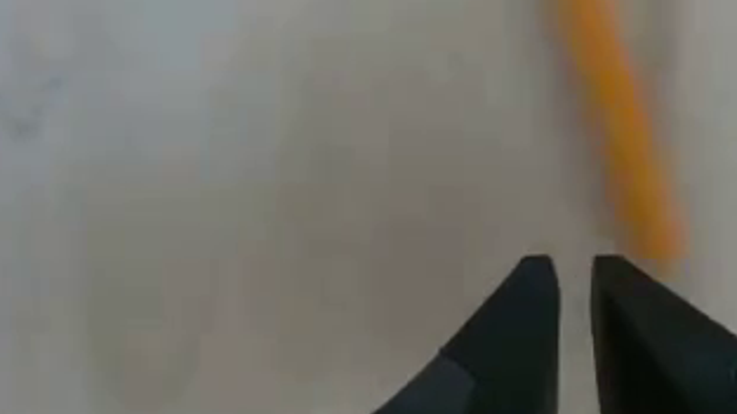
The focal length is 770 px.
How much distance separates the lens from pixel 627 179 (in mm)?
115

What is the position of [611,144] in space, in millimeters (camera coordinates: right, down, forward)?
(38, -10, 114)

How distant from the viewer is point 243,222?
0.380 ft

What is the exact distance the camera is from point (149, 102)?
113mm

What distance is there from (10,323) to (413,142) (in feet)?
0.202

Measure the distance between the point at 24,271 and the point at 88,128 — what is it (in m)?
0.022

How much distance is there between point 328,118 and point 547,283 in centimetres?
4.1

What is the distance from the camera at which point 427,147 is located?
11.4 centimetres

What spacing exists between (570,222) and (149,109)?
0.209 ft

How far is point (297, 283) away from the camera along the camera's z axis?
0.117m

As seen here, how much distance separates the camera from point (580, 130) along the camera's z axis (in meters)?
0.114

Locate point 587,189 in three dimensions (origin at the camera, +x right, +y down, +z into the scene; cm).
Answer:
(3.4, -0.3, 11.5)

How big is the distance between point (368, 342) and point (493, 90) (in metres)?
0.043

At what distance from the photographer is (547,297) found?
88 mm

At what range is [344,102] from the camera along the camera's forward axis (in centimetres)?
11.3

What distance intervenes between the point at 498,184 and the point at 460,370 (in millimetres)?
49

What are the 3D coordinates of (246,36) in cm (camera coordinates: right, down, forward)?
(-1.7, -2.4, 11.2)

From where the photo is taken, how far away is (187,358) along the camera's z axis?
0.390 ft
